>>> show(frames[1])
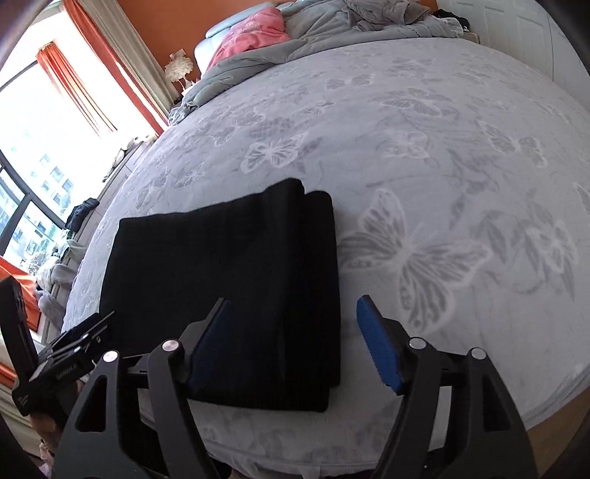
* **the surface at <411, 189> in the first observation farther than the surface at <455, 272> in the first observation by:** 57 millimetres
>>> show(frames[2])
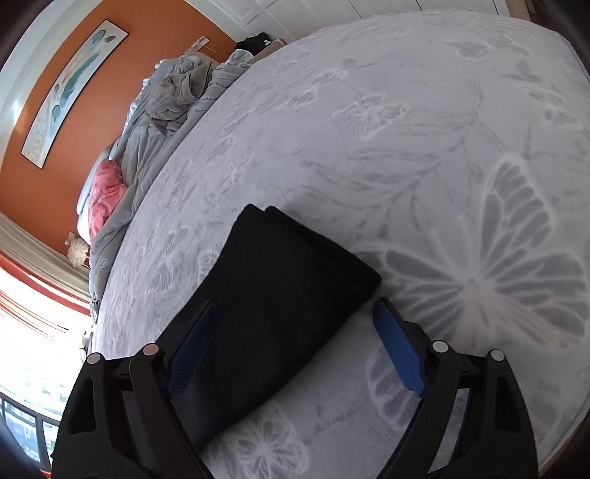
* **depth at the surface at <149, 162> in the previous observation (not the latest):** 632 millimetres
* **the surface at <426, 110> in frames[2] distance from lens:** 131 millimetres
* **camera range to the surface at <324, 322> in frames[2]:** 110 millimetres
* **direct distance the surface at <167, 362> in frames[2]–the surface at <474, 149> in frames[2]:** 185 millimetres
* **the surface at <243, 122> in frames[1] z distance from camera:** 465 millimetres
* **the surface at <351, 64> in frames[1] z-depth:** 502 millimetres
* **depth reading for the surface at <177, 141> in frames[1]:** 612 millimetres
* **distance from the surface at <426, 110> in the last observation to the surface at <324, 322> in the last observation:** 166 millimetres
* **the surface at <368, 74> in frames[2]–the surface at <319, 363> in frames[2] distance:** 285 millimetres
